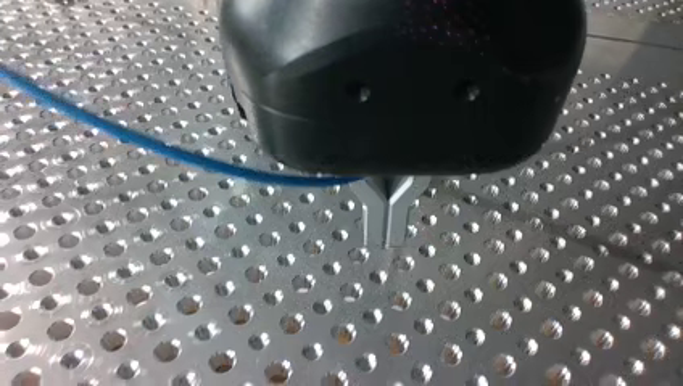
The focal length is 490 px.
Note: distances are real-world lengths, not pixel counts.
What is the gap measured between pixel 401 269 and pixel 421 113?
0.457 feet

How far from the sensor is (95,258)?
20.4cm

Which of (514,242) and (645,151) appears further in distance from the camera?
(645,151)

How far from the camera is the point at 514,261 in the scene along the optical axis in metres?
0.220

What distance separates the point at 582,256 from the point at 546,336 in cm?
5.2

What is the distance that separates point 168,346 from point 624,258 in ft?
0.656

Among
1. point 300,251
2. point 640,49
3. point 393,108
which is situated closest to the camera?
point 393,108

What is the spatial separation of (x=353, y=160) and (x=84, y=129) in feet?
0.743

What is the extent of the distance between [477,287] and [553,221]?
62 mm

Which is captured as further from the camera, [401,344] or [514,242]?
[514,242]

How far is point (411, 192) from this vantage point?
0.488 feet

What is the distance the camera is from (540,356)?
186 millimetres

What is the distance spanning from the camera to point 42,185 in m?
0.235

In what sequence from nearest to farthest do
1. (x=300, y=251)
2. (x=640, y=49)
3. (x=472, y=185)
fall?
(x=300, y=251) < (x=472, y=185) < (x=640, y=49)

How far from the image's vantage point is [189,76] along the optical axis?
311 mm

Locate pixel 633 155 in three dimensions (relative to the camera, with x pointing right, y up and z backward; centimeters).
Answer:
(16.7, 2.8, -28.6)

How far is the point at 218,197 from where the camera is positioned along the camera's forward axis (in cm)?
23.5

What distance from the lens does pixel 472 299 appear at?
207 millimetres

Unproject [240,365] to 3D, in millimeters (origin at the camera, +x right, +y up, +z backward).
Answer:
(-37, -58, -174)

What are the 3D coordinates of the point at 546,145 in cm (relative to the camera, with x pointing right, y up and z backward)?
(11.7, 3.4, -28.6)

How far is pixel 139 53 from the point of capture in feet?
1.064

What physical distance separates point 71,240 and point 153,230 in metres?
0.033

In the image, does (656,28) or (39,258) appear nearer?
(39,258)
